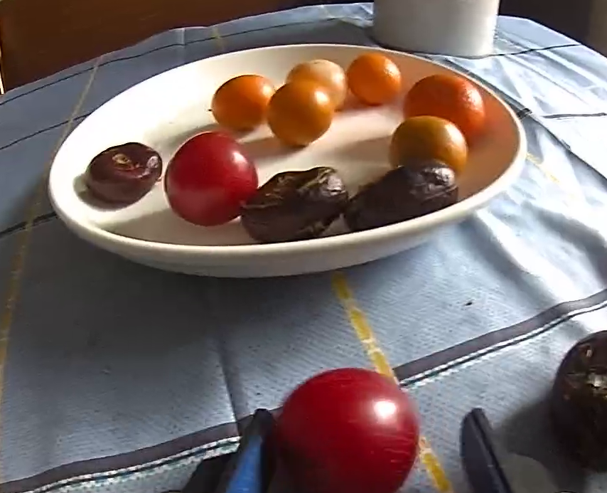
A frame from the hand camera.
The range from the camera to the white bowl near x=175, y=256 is 139 mm.
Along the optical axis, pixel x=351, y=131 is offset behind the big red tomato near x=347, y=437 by 171 mm.
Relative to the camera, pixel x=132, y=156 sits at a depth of 212 mm.
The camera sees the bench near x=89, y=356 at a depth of 158 mm.
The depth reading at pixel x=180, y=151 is 178 mm.
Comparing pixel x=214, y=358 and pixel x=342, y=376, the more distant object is pixel x=214, y=358.
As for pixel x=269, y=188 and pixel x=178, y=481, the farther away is pixel x=269, y=188.
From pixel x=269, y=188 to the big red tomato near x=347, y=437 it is 105 mm.
